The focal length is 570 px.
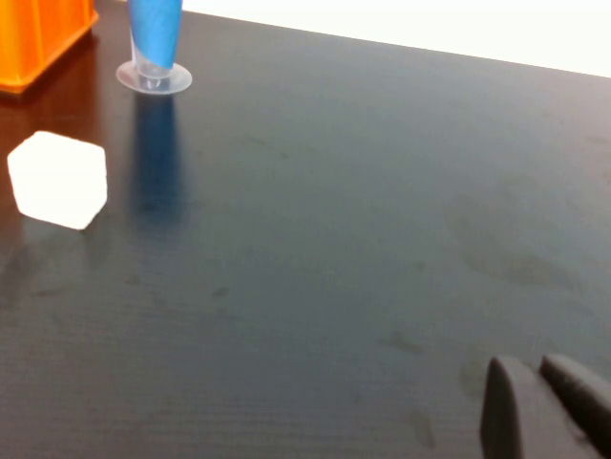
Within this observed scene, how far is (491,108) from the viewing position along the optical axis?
483mm

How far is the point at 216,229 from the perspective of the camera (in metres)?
0.302

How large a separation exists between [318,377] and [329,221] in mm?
110

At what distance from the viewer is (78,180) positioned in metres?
0.269

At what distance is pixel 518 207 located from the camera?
367 millimetres

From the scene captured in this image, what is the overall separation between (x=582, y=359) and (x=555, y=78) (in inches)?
15.03

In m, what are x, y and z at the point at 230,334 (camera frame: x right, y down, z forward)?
(-0.030, 0.039, 0.248)

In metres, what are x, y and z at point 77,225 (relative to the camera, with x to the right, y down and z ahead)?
(-0.110, -0.010, 0.284)

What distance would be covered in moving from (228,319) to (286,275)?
1.65 inches

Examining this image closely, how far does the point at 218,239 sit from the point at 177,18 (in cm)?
17.7

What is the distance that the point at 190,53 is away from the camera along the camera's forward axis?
1.553 feet

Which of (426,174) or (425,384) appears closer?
(425,384)

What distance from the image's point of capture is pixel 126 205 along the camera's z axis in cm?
30.6

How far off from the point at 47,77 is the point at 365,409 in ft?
1.051

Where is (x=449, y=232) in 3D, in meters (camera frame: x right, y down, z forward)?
(0.086, -0.007, 0.333)

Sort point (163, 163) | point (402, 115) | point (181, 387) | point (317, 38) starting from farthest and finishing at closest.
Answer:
point (317, 38), point (402, 115), point (163, 163), point (181, 387)

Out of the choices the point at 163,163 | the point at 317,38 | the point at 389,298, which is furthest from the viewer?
the point at 317,38

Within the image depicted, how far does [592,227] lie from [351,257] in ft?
0.553

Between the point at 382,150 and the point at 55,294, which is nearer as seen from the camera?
the point at 55,294

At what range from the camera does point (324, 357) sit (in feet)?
0.808

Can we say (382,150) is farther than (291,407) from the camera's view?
Yes

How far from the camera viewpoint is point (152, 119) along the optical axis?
381 millimetres

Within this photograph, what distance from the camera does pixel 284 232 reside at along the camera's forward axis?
0.309 metres
